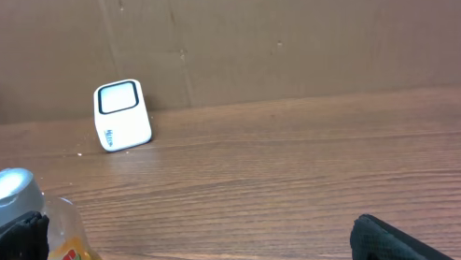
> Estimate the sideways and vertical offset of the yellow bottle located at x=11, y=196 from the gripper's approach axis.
11.6cm left / 4.5cm down.
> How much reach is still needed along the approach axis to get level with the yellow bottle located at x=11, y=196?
6.9cm.
